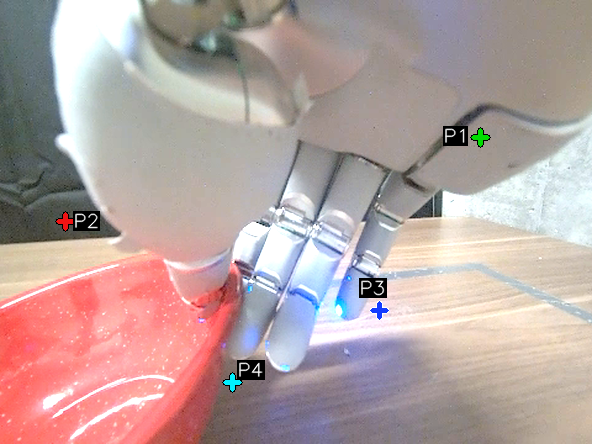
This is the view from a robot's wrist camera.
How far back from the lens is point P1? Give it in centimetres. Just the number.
6.0

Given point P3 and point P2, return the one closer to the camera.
point P3

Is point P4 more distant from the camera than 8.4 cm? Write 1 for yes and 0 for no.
1

